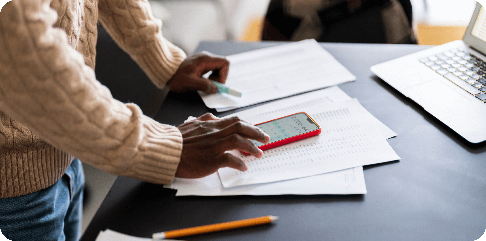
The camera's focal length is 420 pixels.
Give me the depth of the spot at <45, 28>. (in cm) The estimated depth of the spot at <45, 28> from the camera is 50 centimeters.
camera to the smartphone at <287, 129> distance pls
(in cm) From the viewpoint of this photo, the smartphone at <287, 129> is 72 centimeters away.
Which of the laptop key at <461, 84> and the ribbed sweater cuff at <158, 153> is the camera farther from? Of the pair the laptop key at <461, 84> and the ribbed sweater cuff at <158, 153>, the one farther out is the laptop key.
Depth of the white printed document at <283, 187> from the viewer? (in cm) The camera is separated from the white printed document at <283, 187> by 62 centimeters.
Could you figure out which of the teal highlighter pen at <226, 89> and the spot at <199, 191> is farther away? When the teal highlighter pen at <226, 89> and the spot at <199, 191> are compared by camera distance, the farther is the teal highlighter pen at <226, 89>.
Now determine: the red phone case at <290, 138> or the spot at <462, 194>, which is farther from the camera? Out of the red phone case at <290, 138> and the spot at <462, 194>, the one further from the camera is the red phone case at <290, 138>.
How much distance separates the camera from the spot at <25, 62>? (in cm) From the lens, the spot at <25, 62> is about 50 centimeters away.
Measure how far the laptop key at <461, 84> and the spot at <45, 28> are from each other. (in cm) The distance of the laptop key at <461, 84> from the spot at <45, 28> is about 69 centimeters.
